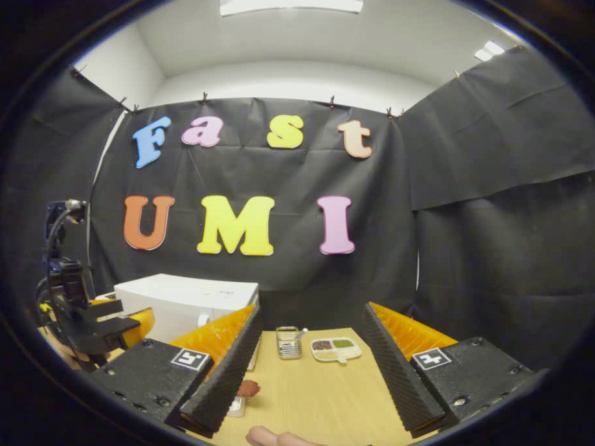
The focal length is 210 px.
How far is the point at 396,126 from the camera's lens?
1.053 meters

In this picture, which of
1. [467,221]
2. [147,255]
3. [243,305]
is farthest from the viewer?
[147,255]

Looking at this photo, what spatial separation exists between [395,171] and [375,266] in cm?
58.1

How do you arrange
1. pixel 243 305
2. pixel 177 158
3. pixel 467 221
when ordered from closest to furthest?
1. pixel 243 305
2. pixel 467 221
3. pixel 177 158

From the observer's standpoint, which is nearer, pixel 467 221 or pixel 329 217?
pixel 467 221

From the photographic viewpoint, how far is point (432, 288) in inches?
30.60

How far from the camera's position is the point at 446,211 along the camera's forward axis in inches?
29.06

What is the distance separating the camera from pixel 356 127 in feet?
3.406

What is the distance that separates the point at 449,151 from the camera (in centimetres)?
70.2

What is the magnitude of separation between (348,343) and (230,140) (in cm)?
118.0

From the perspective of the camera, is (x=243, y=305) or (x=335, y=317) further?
(x=335, y=317)

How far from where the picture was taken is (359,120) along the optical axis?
41.63 inches

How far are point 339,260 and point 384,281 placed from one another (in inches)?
10.45

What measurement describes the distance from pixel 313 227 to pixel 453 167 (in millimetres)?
725

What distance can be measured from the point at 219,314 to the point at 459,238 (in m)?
0.911

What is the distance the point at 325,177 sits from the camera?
97.5 cm

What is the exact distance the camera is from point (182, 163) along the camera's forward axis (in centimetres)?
91.9

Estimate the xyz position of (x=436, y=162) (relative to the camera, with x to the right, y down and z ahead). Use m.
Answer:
(0.658, -0.329, 0.782)

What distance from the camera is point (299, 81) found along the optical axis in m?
1.163

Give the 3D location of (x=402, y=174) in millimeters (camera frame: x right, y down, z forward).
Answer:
(561, -299, 981)

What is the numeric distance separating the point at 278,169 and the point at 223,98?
2.323ft

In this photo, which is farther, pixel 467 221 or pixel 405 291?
pixel 405 291

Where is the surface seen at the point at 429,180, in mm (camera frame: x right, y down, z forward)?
(634, -237, 831)
